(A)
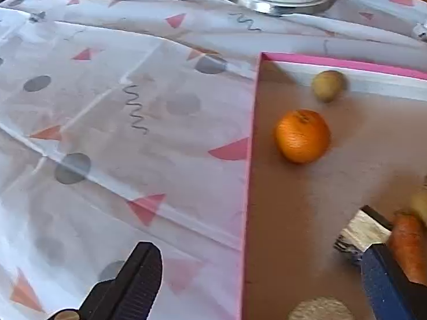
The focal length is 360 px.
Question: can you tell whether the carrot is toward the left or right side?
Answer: right

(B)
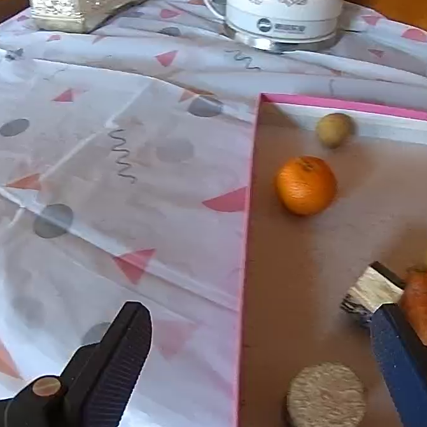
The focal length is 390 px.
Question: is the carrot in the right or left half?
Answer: right

